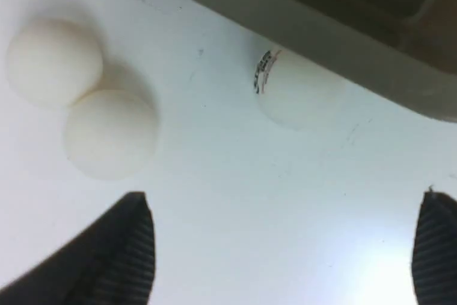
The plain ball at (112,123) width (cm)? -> 3.9
